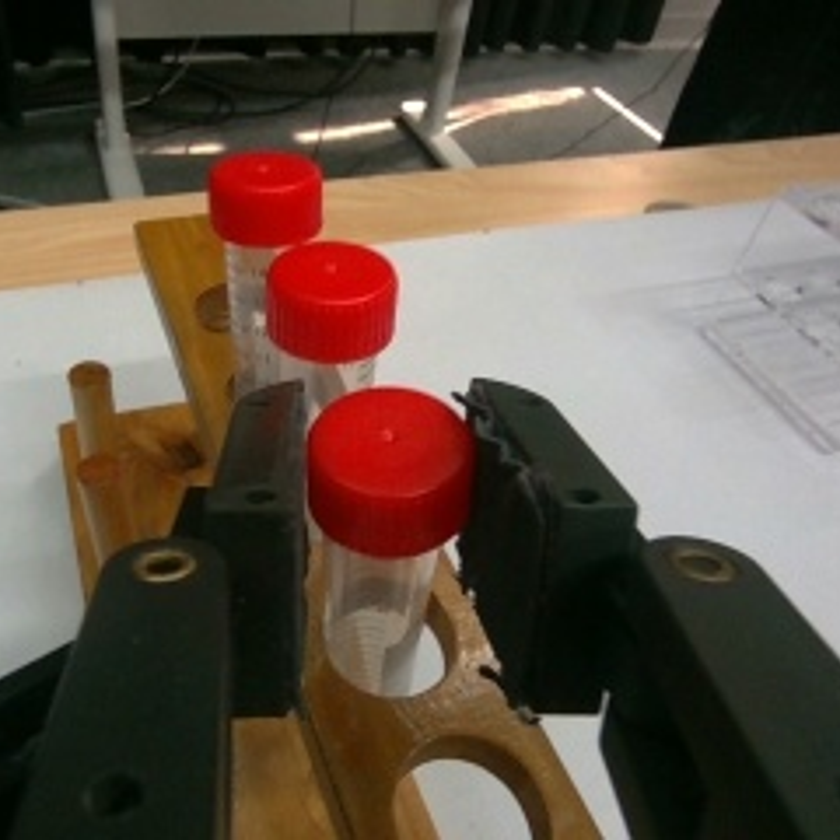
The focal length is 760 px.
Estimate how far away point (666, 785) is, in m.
0.07
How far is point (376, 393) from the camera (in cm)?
8.7
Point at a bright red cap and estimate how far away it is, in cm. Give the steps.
Pixel: (260, 183)
Opposite edges: (211, 199), (320, 199)
Span in pixels = 320 - 211 = 109 px
Physical span ≈ 1.9 cm
Depth = focal length * physical span / span in pixels = 760 * 1.9 / 109 = 13.2 cm
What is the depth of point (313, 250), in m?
0.11
